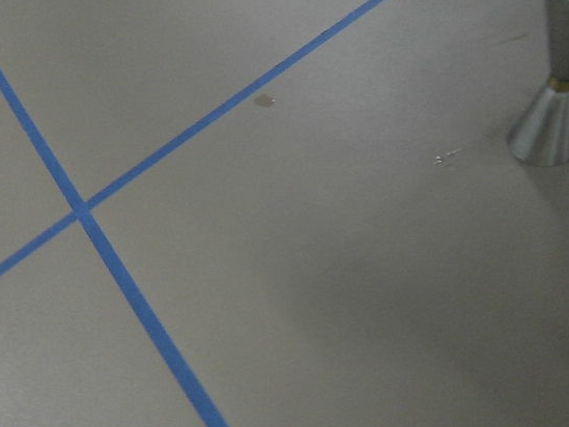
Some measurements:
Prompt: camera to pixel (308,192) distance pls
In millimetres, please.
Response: 322 millimetres.

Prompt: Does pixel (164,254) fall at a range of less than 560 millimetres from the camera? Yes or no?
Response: Yes.

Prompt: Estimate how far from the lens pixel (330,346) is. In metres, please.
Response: 0.266 metres.

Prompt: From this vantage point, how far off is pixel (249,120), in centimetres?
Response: 36.8 centimetres.

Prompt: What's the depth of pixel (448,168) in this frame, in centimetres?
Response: 30.7 centimetres.

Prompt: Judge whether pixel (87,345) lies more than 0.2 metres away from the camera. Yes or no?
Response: Yes.

